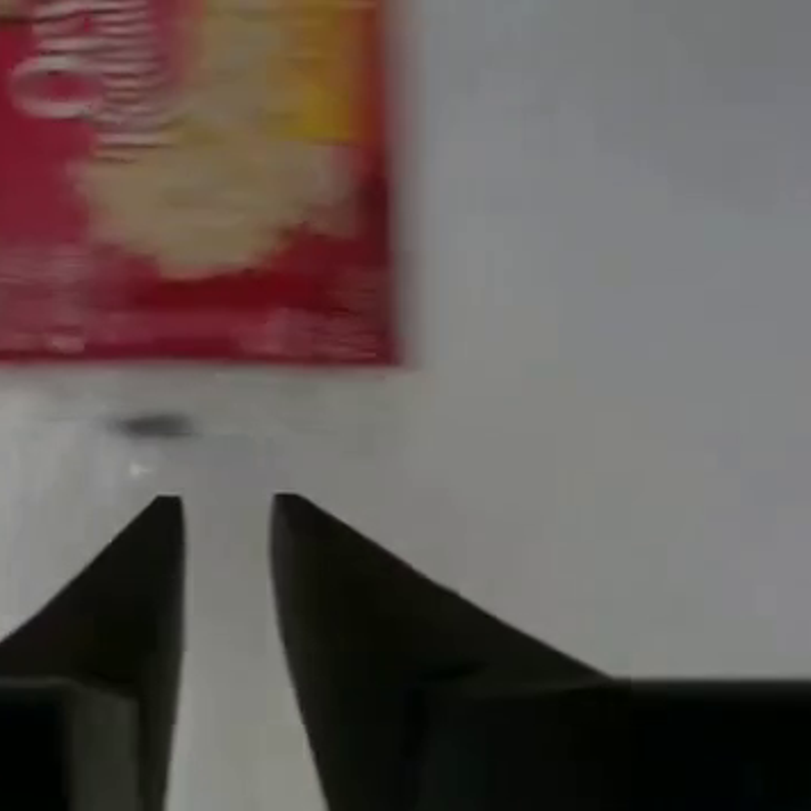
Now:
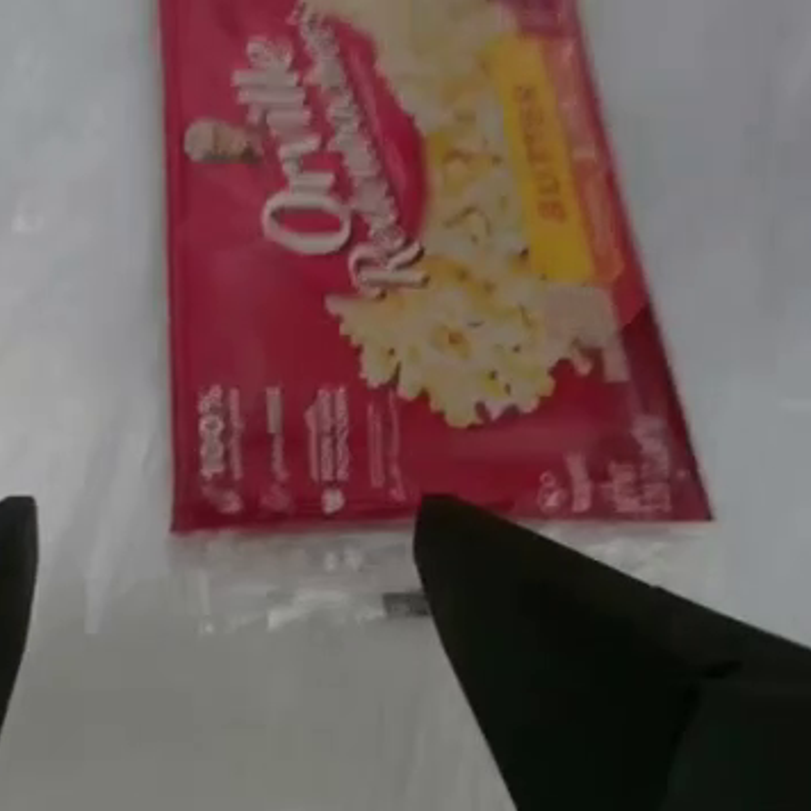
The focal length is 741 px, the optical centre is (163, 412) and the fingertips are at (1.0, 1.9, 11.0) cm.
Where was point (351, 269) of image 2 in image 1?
[95, 133]
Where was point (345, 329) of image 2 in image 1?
[81, 190]
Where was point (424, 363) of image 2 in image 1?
[155, 223]
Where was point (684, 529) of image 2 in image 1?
[388, 372]
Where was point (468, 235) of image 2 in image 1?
[220, 96]
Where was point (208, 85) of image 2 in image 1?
out of view
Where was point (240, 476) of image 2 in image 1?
out of view
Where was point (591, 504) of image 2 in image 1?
[304, 351]
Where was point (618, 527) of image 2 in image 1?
[326, 370]
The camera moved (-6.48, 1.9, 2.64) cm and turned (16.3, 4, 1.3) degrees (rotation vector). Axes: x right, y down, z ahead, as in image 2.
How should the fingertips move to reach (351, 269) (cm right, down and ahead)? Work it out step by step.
Same point in image 1: (95, 133)
Lens distortion: small
Corrected for the turn = (95, 133) rotated by (-16.3, -4, -1.3) degrees = (44, 357)
Disparity in x = 44 - 351 = -307 px
Pixels from centre = 44 - 163 = -119 px
Depth = (focal length · move right - pixels from centre · move ahead) / disparity = (741 · (-6.48) - (-119) · 2.64) / (-307) = (-4801.68 - (-314.16)) / (-307) = -4487.52 / (-307) = 14.6 cm
Right of the camera = (x - centre x) · depth / focal length = (351 - 163) · 14.6 / 741 = 3.7 cm
Down from the camera = (y - centre y) · depth / focal length = (269 - 412) · 14.6 / 741 = -2.8 cm
From the fingertips = (right, down, depth) - fingertips = (3.7, -2.8, 14.6) - (1.0, 1.9, 11.0) = (2.7, -4.7, 3.6) cm
Between the fingers? no
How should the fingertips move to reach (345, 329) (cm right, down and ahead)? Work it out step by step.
Same point in image 1: (81, 190)
Lens distortion: small
Corrected for the turn = (81, 190) rotated by (-16.3, -4, -1.3) degrees = (30, 408)
Disparity in x = 30 - 345 = -315 px
Pixels from centre = 30 - 163 = -133 px
Depth = (focal length · move right - pixels from centre · move ahead) / disparity = (741 · (-6.48) - (-133) · 2.64) / (-315) = (-4801.68 - (-351.12)) / (-315) = -4450.56 / (-315) = 14.1 cm
Right of the camera = (x - centre x) · depth / focal length = (345 - 163) · 14.1 / 741 = 3.5 cm
Down from the camera = (y - centre y) · depth / focal length = (329 - 412) · 14.1 / 741 = -1.6 cm
From the fingertips = (right, down, depth) - fingertips = (3.5, -1.6, 14.1) - (1.0, 1.9, 11.0) = (2.5, -3.5, 3.1) cm
Between the fingers? no
